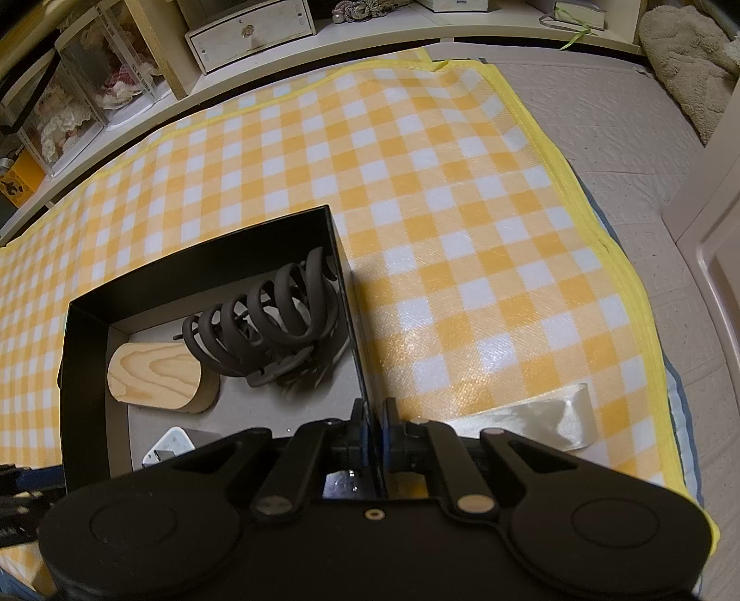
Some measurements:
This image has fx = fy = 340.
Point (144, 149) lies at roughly 29.0 cm from the camera.
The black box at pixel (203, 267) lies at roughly 17.1 cm from the camera.
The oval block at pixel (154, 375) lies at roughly 19.2 cm from the camera.
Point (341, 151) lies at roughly 25.8 cm from the camera.
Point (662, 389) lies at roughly 15.7 cm from the camera.
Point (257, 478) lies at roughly 7.1 cm from the camera.
